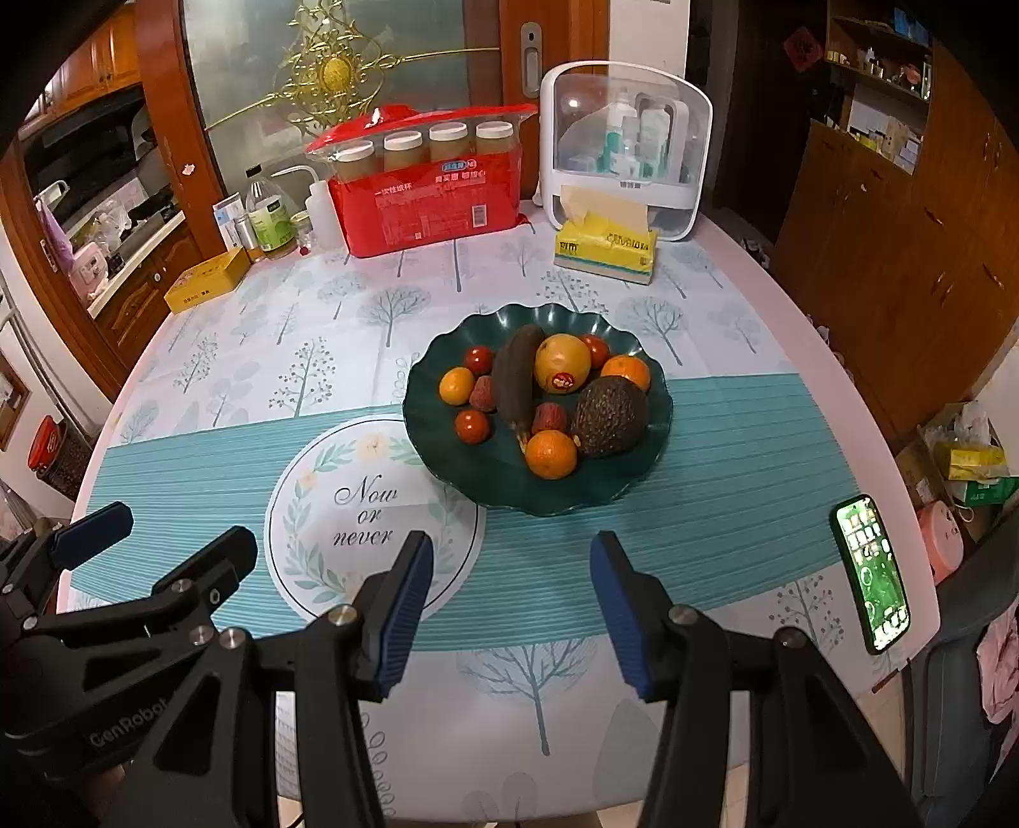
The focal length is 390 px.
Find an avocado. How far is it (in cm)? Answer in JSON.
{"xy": [611, 414], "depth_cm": 28.7}
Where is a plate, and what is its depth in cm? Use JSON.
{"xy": [595, 480], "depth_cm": 30.3}
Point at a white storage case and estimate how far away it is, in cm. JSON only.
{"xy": [628, 147], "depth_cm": 48.1}
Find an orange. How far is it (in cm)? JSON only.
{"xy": [550, 454], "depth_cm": 29.2}
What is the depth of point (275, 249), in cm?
58.3
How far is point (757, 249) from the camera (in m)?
1.92
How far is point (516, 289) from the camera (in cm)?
47.7
